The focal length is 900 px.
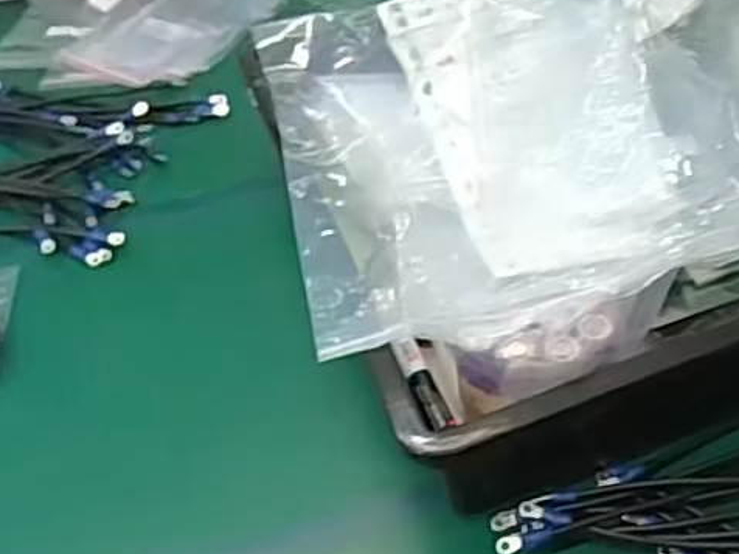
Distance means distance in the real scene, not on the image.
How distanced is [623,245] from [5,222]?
0.48 metres

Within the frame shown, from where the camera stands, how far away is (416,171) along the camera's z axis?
1.905 ft

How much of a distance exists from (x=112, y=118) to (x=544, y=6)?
37.3 centimetres

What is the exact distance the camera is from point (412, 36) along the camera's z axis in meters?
0.68

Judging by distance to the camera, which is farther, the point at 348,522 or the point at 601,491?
the point at 348,522

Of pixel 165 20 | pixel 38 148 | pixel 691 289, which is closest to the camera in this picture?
pixel 691 289

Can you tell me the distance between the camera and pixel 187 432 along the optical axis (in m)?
0.56

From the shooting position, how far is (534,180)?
1.695ft

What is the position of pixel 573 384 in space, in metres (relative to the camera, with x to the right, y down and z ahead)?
(0.097, 0.051, 0.416)

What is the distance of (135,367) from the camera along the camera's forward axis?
599 millimetres

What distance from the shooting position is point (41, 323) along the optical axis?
63.5 centimetres

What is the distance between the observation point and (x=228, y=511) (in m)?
0.51

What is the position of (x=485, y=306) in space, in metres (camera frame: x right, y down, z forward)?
(0.057, 0.014, 0.436)

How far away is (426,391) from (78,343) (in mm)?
247

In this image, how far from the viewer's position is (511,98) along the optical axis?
55.9 cm

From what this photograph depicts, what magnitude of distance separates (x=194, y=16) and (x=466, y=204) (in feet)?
1.67

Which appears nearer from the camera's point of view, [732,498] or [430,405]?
[732,498]

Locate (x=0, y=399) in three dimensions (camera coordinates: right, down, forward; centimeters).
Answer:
(-21.5, 7.5, 59.3)

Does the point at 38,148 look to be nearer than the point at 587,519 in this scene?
No

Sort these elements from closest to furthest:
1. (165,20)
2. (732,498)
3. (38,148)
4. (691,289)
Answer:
(732,498), (691,289), (38,148), (165,20)

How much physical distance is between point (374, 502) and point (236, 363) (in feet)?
0.48

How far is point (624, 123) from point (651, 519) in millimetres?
221

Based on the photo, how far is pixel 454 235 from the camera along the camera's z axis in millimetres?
519
